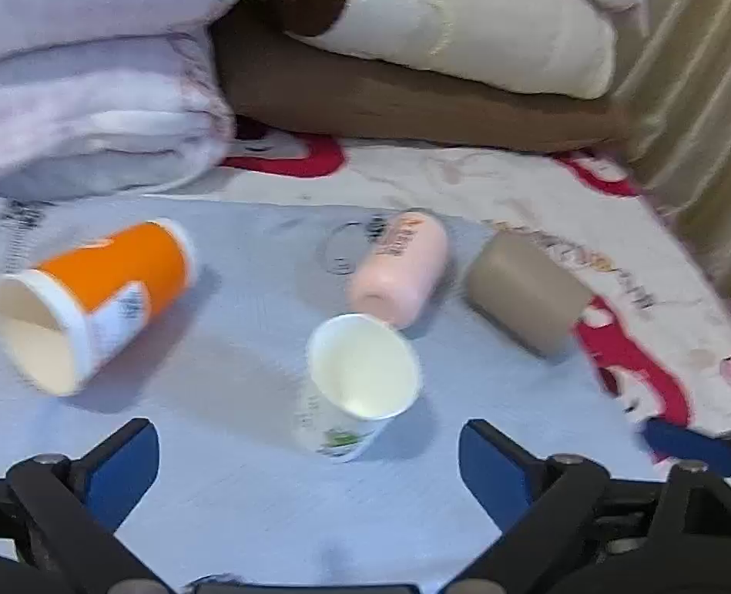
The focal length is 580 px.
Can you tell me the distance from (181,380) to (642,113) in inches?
50.00

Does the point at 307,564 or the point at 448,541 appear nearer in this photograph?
the point at 307,564

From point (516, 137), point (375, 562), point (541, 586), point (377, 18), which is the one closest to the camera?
point (541, 586)

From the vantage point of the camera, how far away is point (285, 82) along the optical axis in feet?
1.935

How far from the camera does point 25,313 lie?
12.17 inches

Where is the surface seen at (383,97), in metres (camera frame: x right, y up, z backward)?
(0.025, 0.236, -0.655)

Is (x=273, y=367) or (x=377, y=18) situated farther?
(x=377, y=18)

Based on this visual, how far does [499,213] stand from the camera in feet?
2.268

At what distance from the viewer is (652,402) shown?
55.6 cm

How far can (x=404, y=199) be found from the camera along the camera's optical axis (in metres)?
0.645

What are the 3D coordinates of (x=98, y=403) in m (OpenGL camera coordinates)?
(-0.170, -0.069, -0.338)

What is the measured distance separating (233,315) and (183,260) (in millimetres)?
63

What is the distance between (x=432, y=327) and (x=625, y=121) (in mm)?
594

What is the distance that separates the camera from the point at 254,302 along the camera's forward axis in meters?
0.444

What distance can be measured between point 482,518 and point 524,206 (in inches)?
18.05

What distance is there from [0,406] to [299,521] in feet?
0.668

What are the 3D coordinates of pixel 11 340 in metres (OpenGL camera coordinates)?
(-0.229, -0.029, -0.322)

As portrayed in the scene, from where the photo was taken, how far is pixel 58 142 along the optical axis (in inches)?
16.40

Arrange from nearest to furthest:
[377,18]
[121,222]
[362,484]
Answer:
[362,484], [121,222], [377,18]

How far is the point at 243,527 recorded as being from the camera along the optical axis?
1.038 feet

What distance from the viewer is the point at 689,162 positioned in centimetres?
112.2

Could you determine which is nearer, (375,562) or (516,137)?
(375,562)

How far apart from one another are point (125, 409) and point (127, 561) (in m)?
0.307
